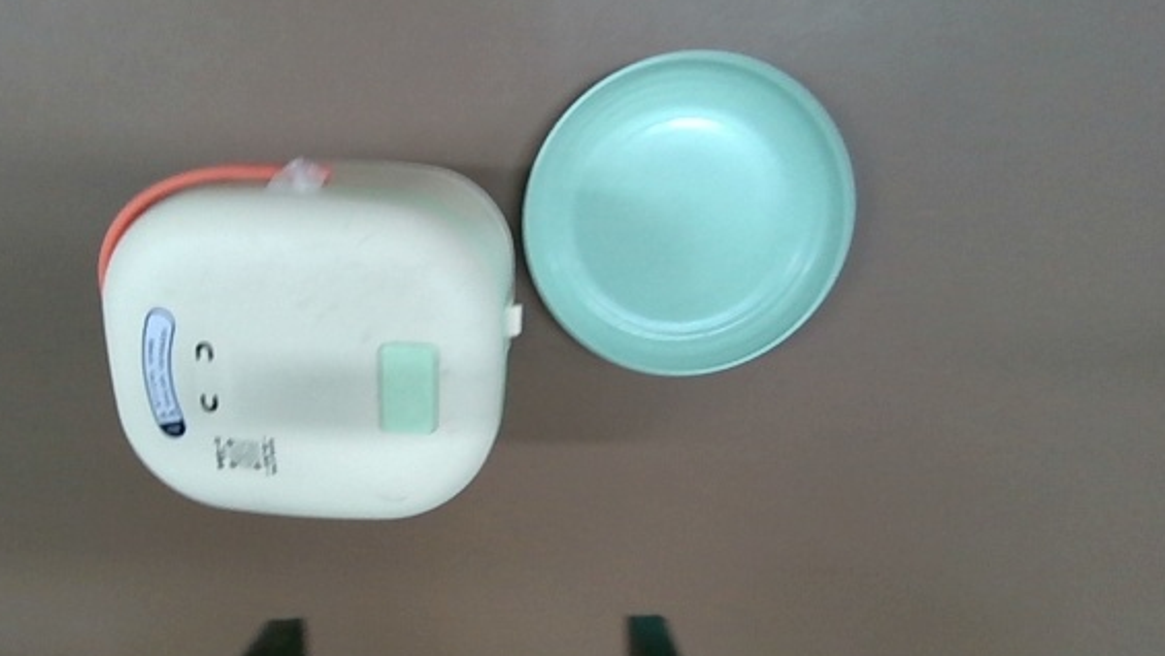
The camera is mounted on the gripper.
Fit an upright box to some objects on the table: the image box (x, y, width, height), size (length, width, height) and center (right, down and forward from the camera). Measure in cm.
light blue plate: [524, 52, 332, 323], [19.5, 19.3, 2.1], [6.3, -6.8, 51.1] cm

